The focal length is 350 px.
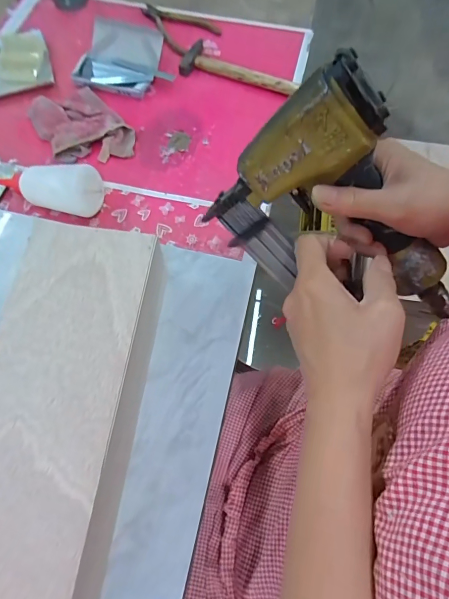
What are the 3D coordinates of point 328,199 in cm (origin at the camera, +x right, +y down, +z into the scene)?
(7.7, -7.4, 26.2)

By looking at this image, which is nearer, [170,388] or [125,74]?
[170,388]

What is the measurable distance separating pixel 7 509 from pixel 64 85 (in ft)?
2.107

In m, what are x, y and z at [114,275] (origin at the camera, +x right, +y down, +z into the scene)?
(-0.107, -0.023, 0.343)

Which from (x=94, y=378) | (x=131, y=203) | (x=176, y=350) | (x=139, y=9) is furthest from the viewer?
(x=139, y=9)

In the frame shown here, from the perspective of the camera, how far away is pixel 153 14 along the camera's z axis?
654mm

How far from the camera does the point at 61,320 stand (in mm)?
322

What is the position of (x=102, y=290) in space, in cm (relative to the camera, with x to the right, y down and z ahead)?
(-11.5, -0.8, 33.6)

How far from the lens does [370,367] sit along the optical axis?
22.0 centimetres

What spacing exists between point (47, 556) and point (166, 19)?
0.806 metres

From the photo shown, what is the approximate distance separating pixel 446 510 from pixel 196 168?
48.4 cm

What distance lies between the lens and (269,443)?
1.423ft

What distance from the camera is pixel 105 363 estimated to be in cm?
31.2

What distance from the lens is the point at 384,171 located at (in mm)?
266

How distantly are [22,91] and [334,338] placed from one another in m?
0.651

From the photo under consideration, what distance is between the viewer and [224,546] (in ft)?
1.328

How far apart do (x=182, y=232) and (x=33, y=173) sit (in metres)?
0.201

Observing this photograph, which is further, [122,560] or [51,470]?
[122,560]

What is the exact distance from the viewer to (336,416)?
21.6 cm

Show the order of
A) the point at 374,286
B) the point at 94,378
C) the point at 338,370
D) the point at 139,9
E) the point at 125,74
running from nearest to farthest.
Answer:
1. the point at 338,370
2. the point at 374,286
3. the point at 94,378
4. the point at 125,74
5. the point at 139,9

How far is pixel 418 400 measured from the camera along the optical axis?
220 mm

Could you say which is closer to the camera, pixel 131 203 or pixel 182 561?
pixel 182 561

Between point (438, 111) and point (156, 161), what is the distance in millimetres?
1547
